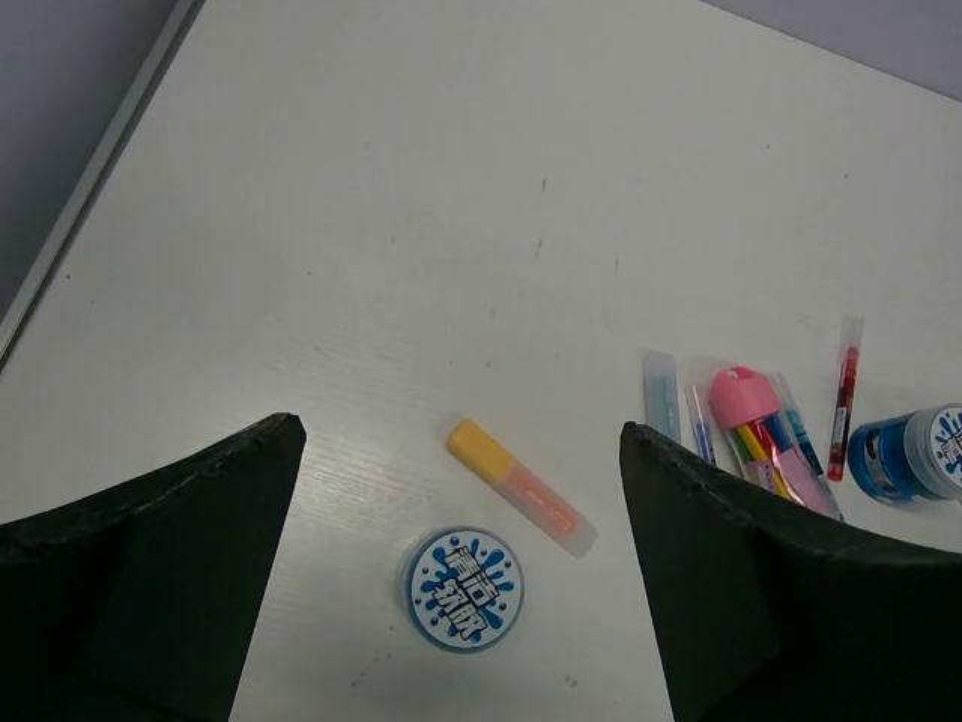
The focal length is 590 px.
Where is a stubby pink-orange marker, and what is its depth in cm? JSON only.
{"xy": [475, 450], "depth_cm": 38.0}
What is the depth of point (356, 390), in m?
0.39
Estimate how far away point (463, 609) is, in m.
0.30
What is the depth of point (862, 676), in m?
0.06
